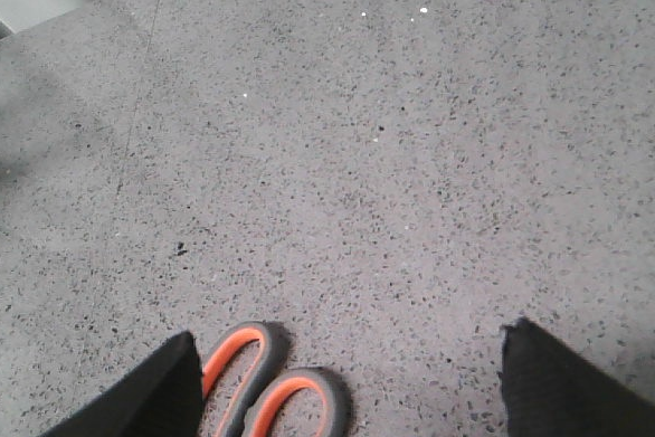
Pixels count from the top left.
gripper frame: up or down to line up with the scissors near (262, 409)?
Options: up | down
down
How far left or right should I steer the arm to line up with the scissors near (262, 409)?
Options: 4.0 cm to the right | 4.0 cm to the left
4.0 cm to the left
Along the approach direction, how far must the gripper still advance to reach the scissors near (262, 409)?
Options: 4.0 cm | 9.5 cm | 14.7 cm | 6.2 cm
9.5 cm
